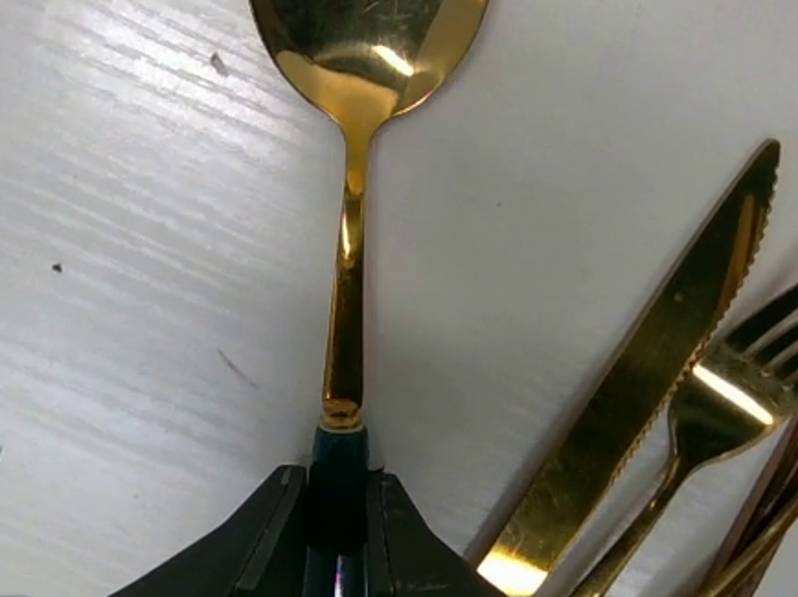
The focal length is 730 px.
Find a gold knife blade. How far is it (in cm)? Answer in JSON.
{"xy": [664, 342], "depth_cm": 14.1}
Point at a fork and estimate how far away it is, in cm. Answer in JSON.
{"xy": [758, 371], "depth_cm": 14.1}
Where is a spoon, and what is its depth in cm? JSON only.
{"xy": [366, 35], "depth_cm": 11.9}
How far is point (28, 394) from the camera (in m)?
0.15
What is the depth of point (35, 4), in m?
0.12
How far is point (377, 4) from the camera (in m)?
0.12
